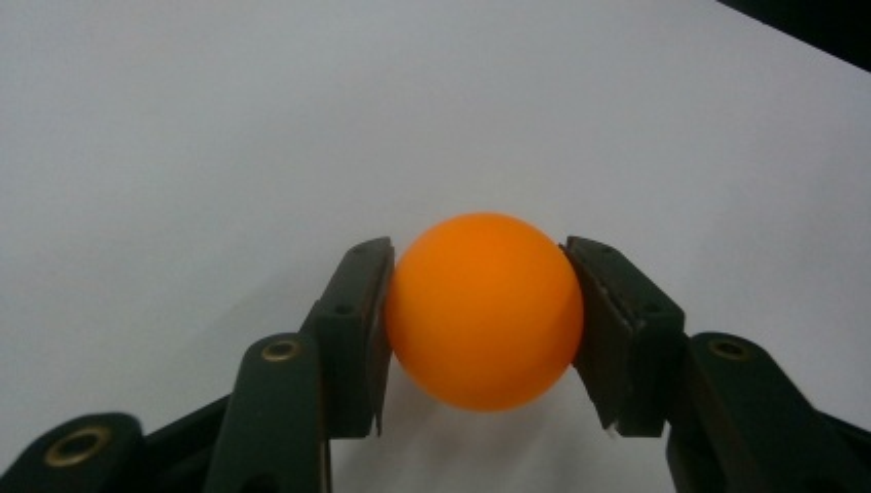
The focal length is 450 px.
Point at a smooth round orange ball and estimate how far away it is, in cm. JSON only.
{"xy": [485, 302], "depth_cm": 7.6}
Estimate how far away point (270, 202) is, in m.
0.146
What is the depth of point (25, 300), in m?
0.119
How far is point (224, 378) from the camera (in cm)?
11.6
